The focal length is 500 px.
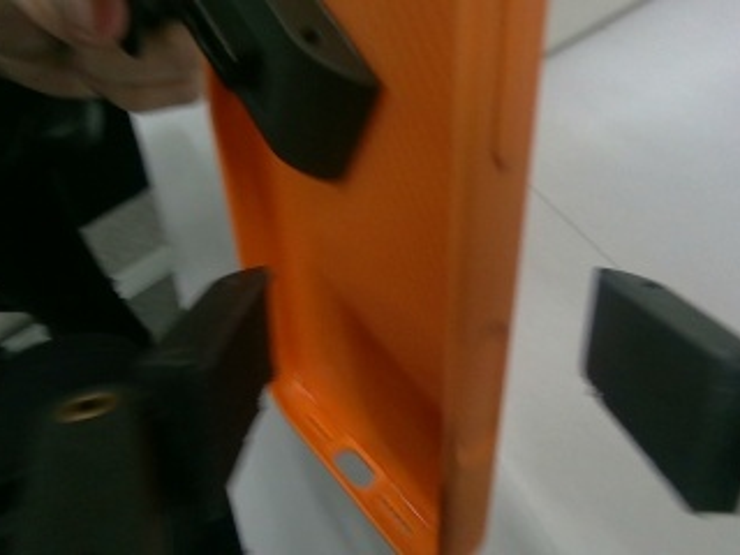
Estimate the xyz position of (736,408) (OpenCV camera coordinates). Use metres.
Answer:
(0.047, 0.017, 0.063)

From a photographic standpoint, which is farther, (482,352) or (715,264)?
(715,264)

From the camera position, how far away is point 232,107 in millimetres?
103

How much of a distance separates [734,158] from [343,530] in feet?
0.801

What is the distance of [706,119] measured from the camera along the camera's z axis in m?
0.249

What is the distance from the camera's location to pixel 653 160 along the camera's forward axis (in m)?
0.247

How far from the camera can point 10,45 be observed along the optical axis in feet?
0.499

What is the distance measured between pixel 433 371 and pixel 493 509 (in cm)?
12.1

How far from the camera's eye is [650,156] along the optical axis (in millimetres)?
248

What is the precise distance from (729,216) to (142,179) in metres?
1.329

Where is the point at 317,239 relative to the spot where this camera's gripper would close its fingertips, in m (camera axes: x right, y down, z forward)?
(-0.023, -0.015, -0.004)

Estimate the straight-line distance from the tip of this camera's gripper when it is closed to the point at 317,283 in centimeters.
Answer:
2.5

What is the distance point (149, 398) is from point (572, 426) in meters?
0.171

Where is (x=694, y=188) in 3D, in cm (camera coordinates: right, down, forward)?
(15.3, -4.2, 23.1)

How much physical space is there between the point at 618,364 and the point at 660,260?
0.161 metres

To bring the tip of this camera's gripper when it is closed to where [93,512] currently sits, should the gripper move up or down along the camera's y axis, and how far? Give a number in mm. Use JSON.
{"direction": "down", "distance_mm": 18}

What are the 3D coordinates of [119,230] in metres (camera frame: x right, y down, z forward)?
(-0.735, -0.139, 1.490)

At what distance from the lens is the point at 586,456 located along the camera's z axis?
18.7 cm

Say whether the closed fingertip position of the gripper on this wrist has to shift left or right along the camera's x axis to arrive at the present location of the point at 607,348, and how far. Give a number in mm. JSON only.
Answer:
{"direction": "right", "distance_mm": 30}

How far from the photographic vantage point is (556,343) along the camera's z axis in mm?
214

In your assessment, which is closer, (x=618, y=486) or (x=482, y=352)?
(x=482, y=352)

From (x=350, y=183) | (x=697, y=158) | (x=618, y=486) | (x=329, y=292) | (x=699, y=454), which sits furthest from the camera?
(x=697, y=158)

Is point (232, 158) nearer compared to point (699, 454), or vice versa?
point (699, 454)

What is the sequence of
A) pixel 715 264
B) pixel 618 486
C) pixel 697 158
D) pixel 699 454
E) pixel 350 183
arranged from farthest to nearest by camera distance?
pixel 697 158 → pixel 715 264 → pixel 618 486 → pixel 350 183 → pixel 699 454

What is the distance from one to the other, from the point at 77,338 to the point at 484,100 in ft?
1.028

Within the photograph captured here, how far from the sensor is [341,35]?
2.92 inches

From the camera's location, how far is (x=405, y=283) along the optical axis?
0.297ft
